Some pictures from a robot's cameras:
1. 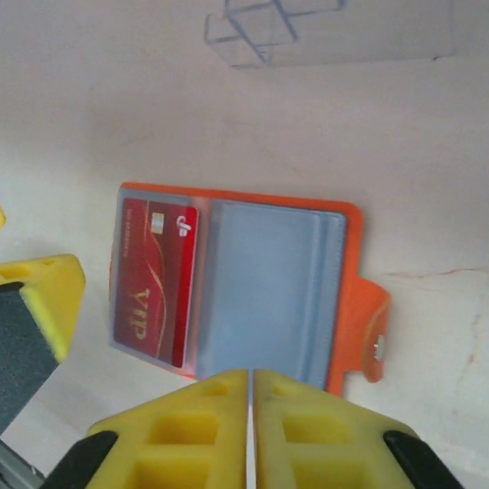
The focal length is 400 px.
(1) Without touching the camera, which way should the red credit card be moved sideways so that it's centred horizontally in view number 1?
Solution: right
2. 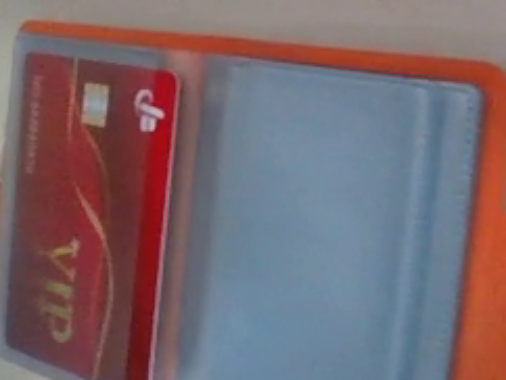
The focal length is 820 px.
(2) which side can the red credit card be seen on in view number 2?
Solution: left
